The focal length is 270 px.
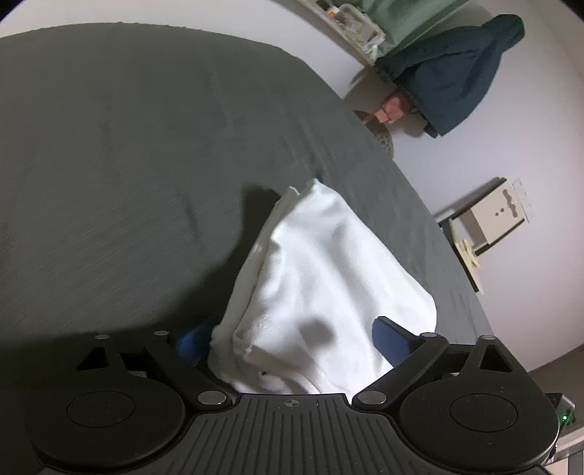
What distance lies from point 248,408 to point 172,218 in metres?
0.159

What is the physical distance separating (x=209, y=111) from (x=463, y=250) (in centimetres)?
162.1

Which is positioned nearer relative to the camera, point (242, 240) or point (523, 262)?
point (242, 240)

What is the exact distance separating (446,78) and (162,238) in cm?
146.8

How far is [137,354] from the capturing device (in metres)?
0.087

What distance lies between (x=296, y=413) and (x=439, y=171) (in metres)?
1.937

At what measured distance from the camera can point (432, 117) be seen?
116.6 cm

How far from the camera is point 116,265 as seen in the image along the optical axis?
144 mm

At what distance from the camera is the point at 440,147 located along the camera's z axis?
4.944 ft

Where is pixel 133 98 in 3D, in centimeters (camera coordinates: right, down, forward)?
(-14.5, -14.9, 19.8)

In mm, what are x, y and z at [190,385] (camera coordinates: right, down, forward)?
(-28, 37, 70)

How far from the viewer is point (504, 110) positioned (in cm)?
116.3

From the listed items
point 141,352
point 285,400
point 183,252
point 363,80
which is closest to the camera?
point 285,400

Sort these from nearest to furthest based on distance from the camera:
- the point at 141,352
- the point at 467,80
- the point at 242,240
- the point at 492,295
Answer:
the point at 141,352
the point at 242,240
the point at 467,80
the point at 492,295

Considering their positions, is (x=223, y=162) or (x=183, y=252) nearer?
(x=183, y=252)

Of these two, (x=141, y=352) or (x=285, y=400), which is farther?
(x=141, y=352)

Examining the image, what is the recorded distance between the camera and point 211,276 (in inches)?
7.44

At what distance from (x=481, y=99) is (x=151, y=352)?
1665 mm

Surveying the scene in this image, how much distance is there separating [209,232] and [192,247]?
2.1cm

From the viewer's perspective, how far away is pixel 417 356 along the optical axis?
8.5 centimetres

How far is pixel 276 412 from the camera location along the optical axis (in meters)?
0.061

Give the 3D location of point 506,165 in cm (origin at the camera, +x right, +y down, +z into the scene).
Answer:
(145.8, -61.4, 134.3)

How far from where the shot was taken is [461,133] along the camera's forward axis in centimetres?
139.4
